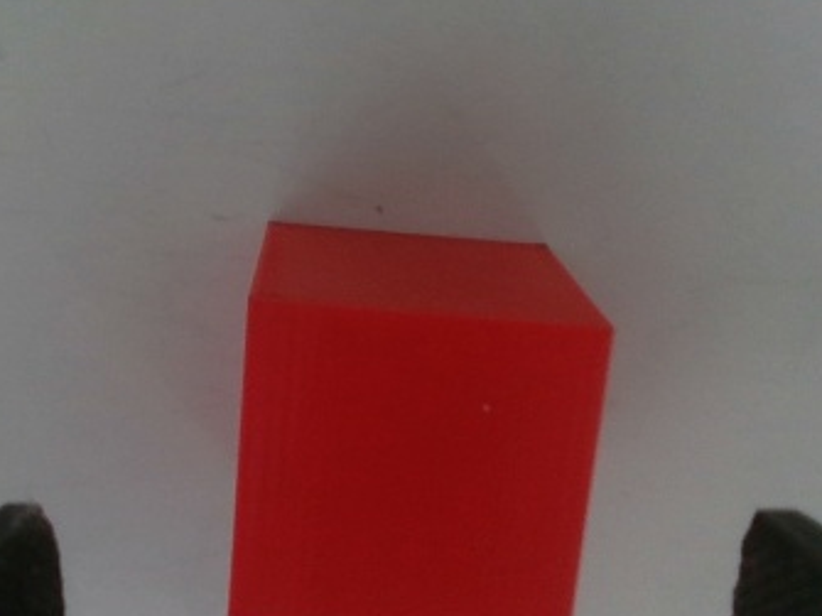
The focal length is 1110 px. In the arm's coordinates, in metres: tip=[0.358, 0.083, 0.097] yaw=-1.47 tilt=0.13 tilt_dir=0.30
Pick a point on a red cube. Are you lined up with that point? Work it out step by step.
Red cube: pixel (420, 435)
Going straight down, the gripper lands at: (397, 474)
Gap right in the image ≈ 0.003 m
Gap up in the image ≈ 0.006 m
Image right, in the arm's axes = (cos(yaw), sin(yaw)) = (cos(-1.47), sin(-1.47)) = (0.101, -0.995)
Image up, in the arm's axes = (-sin(yaw), cos(yaw)) = (0.995, 0.101)
Move = gap right × image right + gap up × image up = 0.003 × (0.101, -0.995) + 0.006 × (0.995, 0.101) = (0.006, -0.002) m
Goal = tip + move = (0.358, 0.083) + (0.006, -0.002) = (0.364, 0.081) m
Length of the move = √(0.006² + (-0.002)²) = 0.006 m
Lined up (within 0.02 m)? 0.006 < 0.02, so yes
